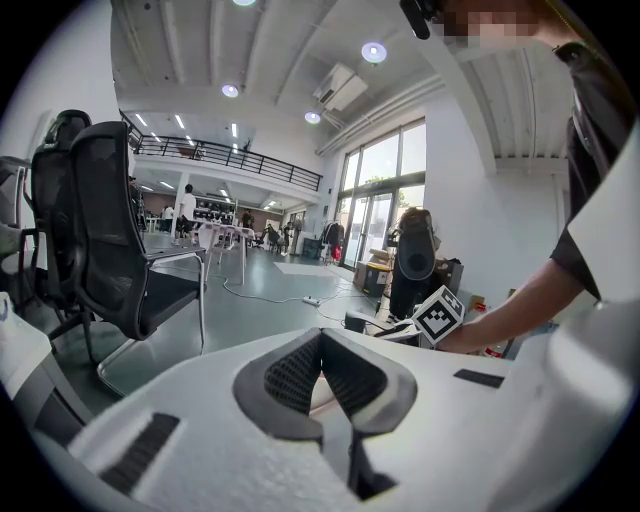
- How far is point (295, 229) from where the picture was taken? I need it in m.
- 5.88 metres
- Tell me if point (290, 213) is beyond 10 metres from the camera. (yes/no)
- No
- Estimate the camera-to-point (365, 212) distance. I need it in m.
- 4.28 metres
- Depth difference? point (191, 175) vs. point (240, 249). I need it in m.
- 2.22 metres
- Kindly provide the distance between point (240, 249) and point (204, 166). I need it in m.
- 4.69 metres
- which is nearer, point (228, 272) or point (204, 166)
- Point (228, 272)
